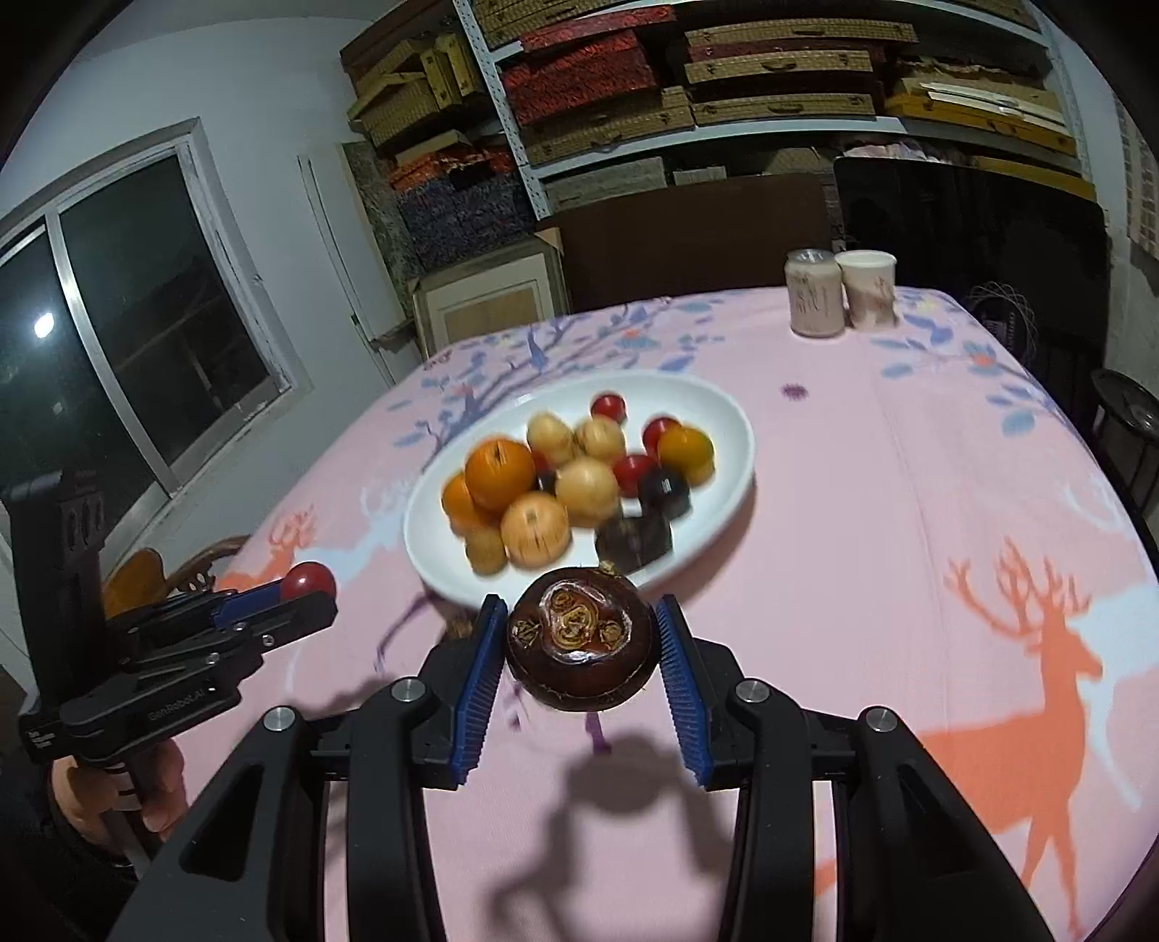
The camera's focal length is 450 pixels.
[request] To guide a person at the camera from the paper cup to the orange located at (500, 466), do I say go right or left?
A: left
B: right
[reply] A: left
[request] Which side should I shove the paper cup from, left or right, so it slides out of the frame across the closer side edge?
A: right
B: left
[reply] B: left
